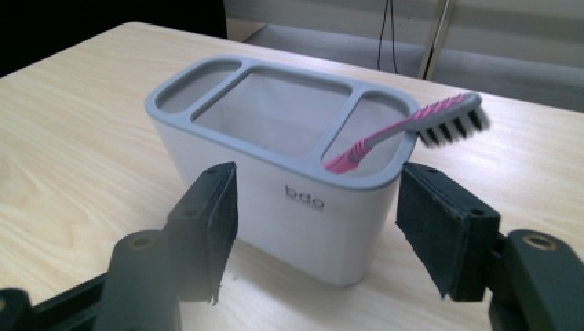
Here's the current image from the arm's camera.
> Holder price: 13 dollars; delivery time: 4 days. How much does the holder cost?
The holder costs 13 dollars.
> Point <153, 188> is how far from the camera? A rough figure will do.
28 centimeters.
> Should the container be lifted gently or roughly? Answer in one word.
Gently
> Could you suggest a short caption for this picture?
Robot gripper approaching a bathroom organizer
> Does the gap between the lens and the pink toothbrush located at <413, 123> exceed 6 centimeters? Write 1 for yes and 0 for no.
1
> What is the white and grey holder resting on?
A light wooden table
